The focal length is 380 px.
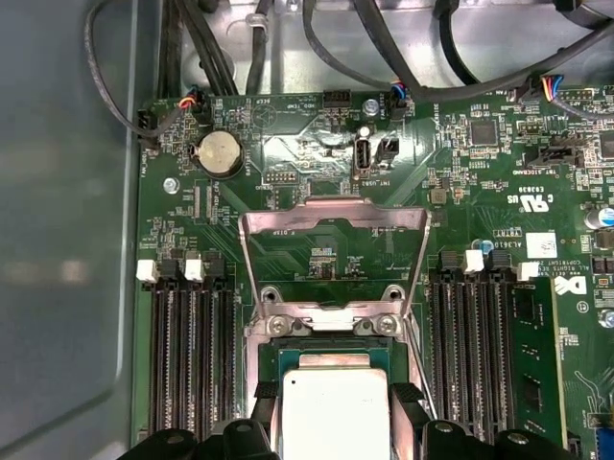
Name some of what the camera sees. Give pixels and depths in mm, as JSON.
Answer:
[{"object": "cpu cover", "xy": [330, 216], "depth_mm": 118}]

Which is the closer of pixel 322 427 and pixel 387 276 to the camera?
pixel 322 427

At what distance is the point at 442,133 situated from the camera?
0.579ft

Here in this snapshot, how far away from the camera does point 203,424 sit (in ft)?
0.539

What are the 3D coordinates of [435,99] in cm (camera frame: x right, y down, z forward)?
(5.7, -6.1, 16.8)

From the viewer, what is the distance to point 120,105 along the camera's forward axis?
0.555 feet

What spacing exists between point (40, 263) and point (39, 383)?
1.50 inches

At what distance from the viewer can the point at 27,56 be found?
11.7 centimetres

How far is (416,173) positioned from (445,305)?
0.061 metres

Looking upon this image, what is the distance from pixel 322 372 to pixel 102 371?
89 millimetres

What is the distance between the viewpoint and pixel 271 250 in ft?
0.570

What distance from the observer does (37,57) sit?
12.1 centimetres

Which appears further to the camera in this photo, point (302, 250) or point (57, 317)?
point (302, 250)

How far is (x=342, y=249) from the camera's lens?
172mm

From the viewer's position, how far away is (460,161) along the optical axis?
17.5 cm

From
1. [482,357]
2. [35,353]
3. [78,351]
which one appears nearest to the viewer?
[35,353]

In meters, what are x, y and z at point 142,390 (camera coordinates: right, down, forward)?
(-0.073, 0.069, 0.167)

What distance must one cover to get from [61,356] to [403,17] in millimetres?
218
